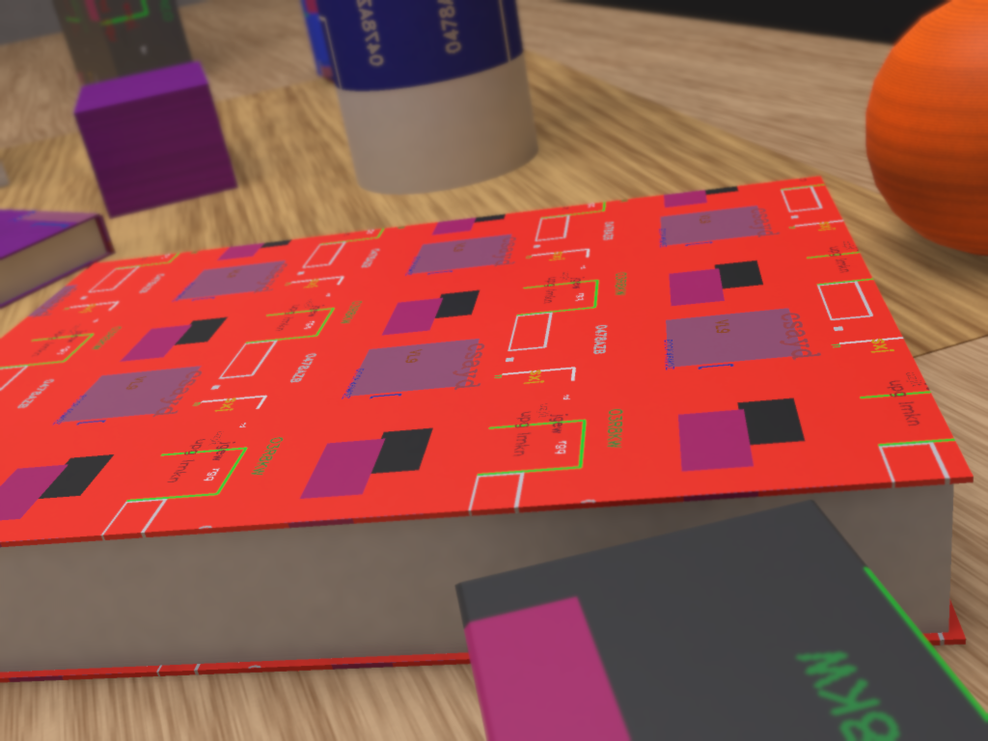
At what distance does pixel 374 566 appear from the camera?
6.27 inches

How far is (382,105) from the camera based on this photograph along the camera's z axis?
15.26 inches

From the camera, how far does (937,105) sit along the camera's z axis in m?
0.236

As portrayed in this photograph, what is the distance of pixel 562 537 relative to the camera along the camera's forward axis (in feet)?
0.500

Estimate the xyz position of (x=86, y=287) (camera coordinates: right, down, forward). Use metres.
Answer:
(-0.106, -0.022, 0.272)

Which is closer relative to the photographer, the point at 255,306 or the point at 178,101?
the point at 255,306

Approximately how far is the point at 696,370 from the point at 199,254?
0.157 meters

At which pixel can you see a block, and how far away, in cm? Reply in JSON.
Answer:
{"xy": [153, 139], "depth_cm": 43.6}

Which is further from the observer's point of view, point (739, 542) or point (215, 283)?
point (215, 283)

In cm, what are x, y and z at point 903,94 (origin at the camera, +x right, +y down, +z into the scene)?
(9.6, -6.5, 24.4)

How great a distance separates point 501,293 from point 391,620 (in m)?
0.081

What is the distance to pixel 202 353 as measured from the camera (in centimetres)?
21.9

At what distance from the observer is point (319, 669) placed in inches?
6.63

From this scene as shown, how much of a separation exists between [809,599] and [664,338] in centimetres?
8.4

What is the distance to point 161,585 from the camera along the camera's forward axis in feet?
0.545

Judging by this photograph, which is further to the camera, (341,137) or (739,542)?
(341,137)

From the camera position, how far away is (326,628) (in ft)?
0.545

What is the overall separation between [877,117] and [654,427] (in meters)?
0.135
